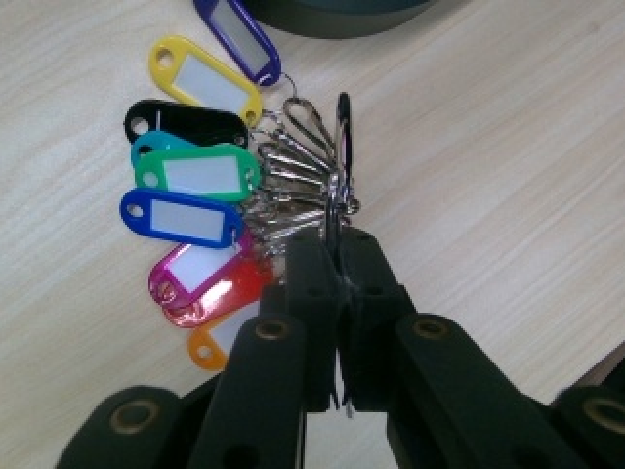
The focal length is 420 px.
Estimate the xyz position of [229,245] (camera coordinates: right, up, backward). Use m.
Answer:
(-0.032, -0.004, -0.160)

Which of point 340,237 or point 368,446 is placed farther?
point 368,446

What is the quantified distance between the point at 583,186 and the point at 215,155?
0.18 meters

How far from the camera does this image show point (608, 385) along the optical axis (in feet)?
1.05

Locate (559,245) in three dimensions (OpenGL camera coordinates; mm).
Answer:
(123, -5, -219)

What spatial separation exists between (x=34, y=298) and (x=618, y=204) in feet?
0.91

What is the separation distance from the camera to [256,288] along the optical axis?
0.17 meters

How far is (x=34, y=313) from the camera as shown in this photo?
0.16m

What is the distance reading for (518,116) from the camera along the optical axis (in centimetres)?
20.5

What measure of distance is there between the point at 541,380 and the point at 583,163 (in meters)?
0.11

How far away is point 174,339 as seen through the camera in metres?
0.17

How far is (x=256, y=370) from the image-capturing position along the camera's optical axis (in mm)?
62

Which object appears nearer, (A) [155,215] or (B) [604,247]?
(A) [155,215]

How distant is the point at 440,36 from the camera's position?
0.19 meters

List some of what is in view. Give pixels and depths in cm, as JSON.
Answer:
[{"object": "orange tag", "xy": [209, 344], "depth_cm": 17.7}, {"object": "purple tag", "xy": [239, 34], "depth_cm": 16.7}, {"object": "red tag", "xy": [217, 296], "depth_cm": 17.3}]

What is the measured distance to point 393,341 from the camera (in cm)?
7.6

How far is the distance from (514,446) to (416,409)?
0.02 metres

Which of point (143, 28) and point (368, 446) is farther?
point (368, 446)
